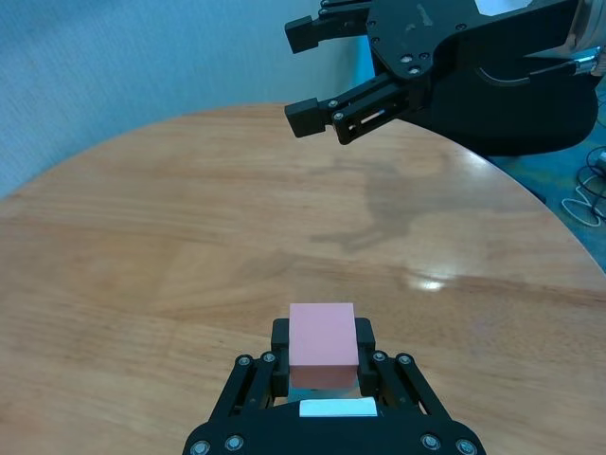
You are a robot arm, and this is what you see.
1. For the log: distance between the spot at (459, 54) and the spot at (514, 206)?
a. 95 mm
b. 638 mm
c. 180 mm
d. 339 mm
c
2. What depth does the camera see the spot at (387, 291) at?
a. 140 mm
b. 70 mm
c. 281 mm
c
3. What's the depth of the spot at (514, 206) in this frame?
a. 488 mm
b. 738 mm
c. 322 mm
c
